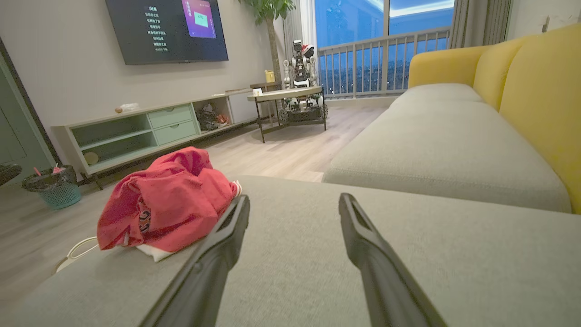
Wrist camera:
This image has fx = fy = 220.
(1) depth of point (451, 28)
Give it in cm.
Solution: 244.1 centimetres
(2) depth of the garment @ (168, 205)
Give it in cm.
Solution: 31.7 centimetres
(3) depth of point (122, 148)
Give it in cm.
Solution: 192.0 centimetres
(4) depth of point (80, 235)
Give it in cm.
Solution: 108.1 centimetres
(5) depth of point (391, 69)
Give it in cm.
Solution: 301.5 centimetres
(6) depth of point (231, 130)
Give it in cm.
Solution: 297.1 centimetres
